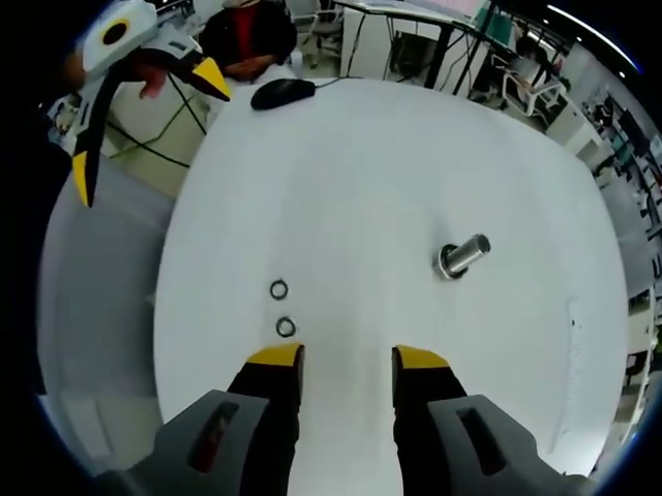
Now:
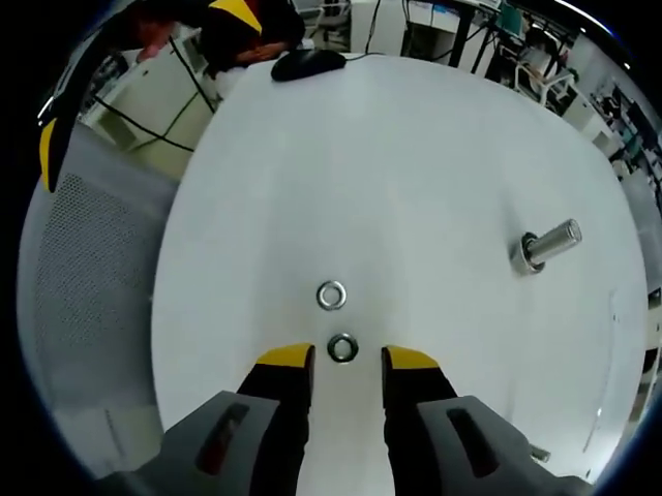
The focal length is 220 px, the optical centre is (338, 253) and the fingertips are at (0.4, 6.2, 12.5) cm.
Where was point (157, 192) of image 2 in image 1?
[157, 208]
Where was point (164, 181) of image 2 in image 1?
[163, 198]
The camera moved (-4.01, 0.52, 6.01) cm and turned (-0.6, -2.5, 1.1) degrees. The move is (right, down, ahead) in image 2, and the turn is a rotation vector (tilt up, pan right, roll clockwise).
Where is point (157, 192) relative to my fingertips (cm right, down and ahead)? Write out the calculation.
Match in image 1: (157, 208)
Lens distortion: too large to triangulate
Depth ~ 16.3 cm
Right of the camera ~ -18.7 cm
Down from the camera ~ -6.3 cm
Offset = (right, down, depth) - fingertips = (-18.7, -6.3, 16.3) - (0.4, 6.2, 12.5) = (-19.1, -12.5, 3.8) cm
Would the fingertips close on that exact spot? no
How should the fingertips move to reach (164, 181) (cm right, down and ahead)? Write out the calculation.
Match in image 1: (163, 198)
Lens distortion: too large to triangulate
Depth ~ 17.0 cm
Right of the camera ~ -18.5 cm
Down from the camera ~ -7.7 cm
Offset = (right, down, depth) - fingertips = (-18.5, -7.7, 17.0) - (0.4, 6.2, 12.5) = (-18.9, -13.9, 4.5) cm
Would the fingertips close on that exact spot? no
